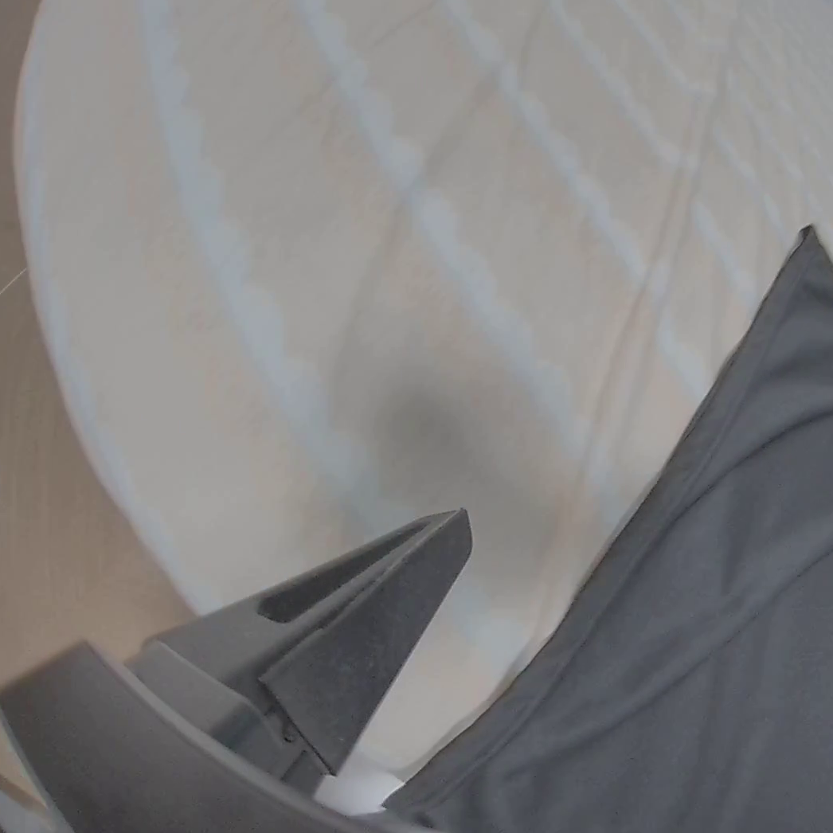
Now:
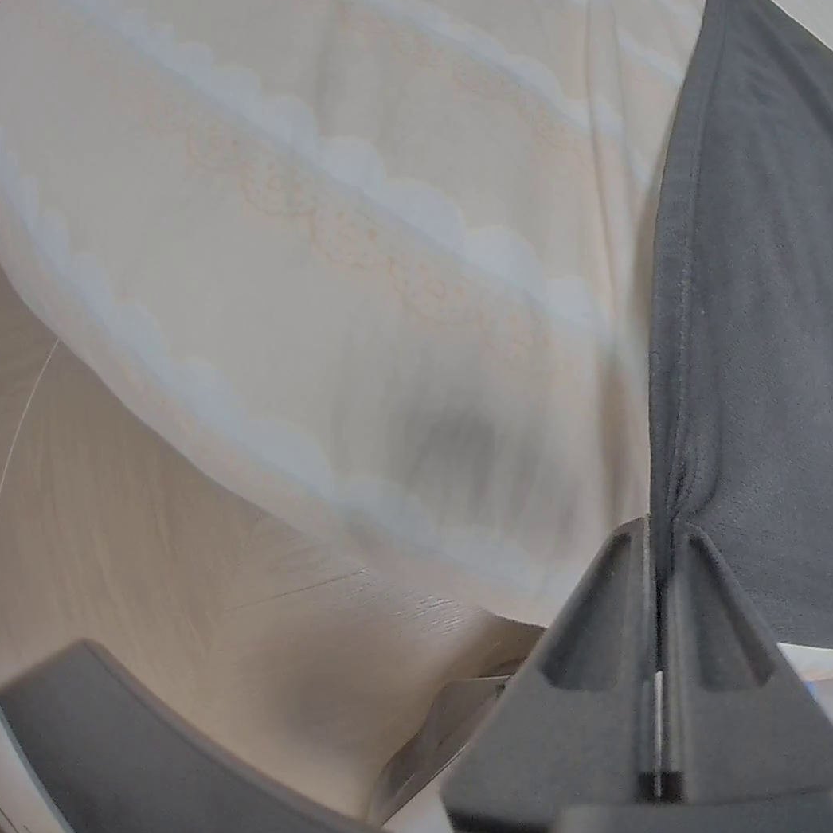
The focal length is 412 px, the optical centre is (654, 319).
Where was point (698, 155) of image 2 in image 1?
[673, 493]
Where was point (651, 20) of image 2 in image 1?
[703, 297]
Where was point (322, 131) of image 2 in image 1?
[341, 421]
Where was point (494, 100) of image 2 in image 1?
[506, 416]
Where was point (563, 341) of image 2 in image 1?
[491, 652]
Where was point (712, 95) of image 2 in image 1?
[721, 411]
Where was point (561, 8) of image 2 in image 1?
[617, 281]
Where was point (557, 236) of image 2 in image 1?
[516, 569]
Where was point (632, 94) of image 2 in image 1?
[642, 410]
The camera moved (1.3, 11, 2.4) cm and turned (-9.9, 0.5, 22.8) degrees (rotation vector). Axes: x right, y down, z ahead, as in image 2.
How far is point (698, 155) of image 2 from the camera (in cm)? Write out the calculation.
In image 1: (673, 493)
Lens distortion: too large to triangulate
Estimated depth: about 16.9 cm
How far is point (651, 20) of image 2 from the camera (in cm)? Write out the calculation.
In image 1: (703, 297)
Lens distortion: too large to triangulate
Estimated depth: about 20.4 cm
